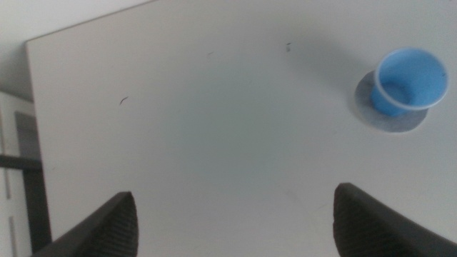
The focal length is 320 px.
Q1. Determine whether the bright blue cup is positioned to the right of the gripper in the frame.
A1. Yes.

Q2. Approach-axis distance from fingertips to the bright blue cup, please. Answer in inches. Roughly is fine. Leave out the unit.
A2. 11

